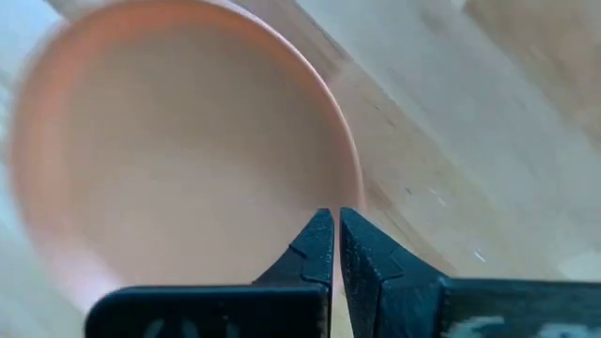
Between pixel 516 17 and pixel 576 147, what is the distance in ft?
0.200

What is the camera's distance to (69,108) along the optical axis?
6.53 inches

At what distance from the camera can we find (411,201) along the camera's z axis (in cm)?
14.6

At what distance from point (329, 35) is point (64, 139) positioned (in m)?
0.158

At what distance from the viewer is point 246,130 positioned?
15.2 cm

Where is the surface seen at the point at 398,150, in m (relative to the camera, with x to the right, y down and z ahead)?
(0.043, -0.009, 0.142)

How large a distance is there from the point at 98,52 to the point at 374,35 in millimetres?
138

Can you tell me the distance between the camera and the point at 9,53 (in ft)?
0.550

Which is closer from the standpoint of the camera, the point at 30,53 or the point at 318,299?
the point at 318,299

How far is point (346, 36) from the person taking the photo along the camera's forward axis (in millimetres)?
135

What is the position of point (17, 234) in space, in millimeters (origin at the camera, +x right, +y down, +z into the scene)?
(-188, 42, 196)

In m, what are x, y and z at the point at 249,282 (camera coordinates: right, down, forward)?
(-0.032, 0.063, 0.171)

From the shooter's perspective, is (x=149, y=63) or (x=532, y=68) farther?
(x=149, y=63)

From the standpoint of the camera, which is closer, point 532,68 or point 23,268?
point 532,68

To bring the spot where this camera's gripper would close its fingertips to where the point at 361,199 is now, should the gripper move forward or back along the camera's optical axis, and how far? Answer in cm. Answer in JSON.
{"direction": "forward", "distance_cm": 4.0}

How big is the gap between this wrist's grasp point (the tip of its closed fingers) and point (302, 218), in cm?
5.0

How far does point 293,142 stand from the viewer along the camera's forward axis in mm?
150

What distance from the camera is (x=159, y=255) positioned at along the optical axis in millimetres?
178

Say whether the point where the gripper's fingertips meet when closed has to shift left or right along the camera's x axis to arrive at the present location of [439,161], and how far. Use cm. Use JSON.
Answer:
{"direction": "right", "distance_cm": 5.1}

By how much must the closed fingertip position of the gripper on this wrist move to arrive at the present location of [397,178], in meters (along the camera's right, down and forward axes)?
(0.033, -0.014, 0.035)

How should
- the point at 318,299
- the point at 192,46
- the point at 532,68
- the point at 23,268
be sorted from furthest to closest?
the point at 23,268, the point at 192,46, the point at 532,68, the point at 318,299

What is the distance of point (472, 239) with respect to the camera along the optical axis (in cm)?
14.5

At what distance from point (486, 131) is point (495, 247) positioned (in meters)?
0.056

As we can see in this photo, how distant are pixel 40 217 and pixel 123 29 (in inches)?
4.95

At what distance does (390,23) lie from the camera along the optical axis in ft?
0.428

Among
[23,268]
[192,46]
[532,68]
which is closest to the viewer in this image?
[532,68]
